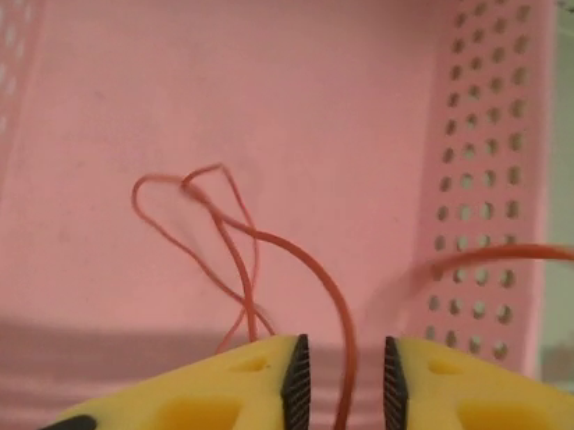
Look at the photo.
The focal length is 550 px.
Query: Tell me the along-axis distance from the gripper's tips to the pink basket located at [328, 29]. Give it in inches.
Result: 8.4 inches
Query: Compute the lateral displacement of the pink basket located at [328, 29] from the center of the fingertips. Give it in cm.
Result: left 1.3 centimeters
